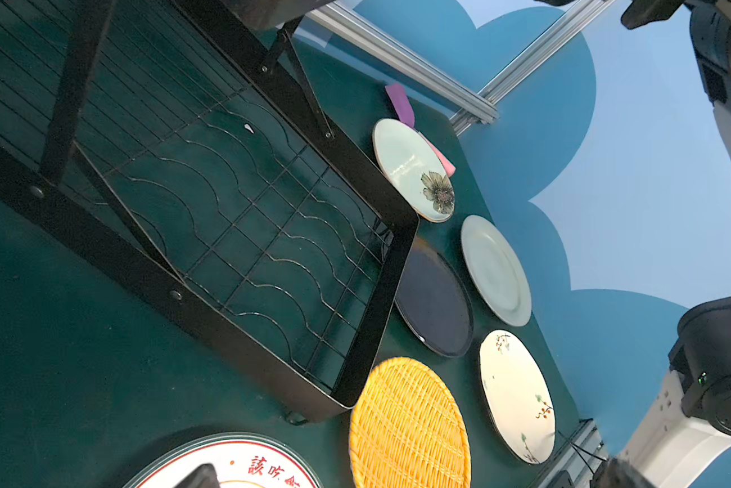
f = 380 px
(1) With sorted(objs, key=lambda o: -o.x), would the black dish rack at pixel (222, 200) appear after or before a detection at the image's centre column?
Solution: after
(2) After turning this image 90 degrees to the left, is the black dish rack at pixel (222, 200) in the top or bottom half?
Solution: bottom
